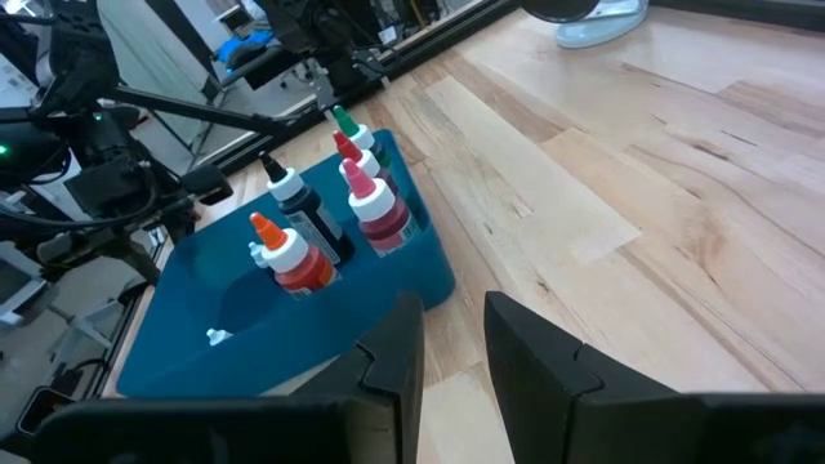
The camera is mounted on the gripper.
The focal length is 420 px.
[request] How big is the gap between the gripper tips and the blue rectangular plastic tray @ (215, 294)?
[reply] Around 39 cm, I'd say.
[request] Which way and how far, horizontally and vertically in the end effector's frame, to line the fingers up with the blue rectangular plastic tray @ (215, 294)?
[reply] It's 21 cm left and 15 cm down in the gripper's frame.
